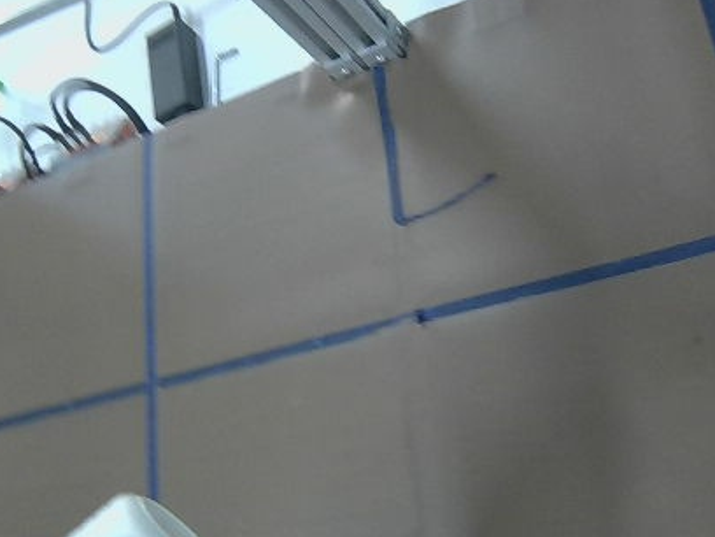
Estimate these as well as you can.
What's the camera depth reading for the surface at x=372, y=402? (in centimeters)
57.8 cm
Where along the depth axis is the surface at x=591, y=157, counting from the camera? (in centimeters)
54.7 cm
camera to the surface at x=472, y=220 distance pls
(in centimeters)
57.9 cm
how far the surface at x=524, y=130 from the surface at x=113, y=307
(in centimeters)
39.5 cm
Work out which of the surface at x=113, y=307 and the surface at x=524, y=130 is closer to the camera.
The surface at x=524, y=130
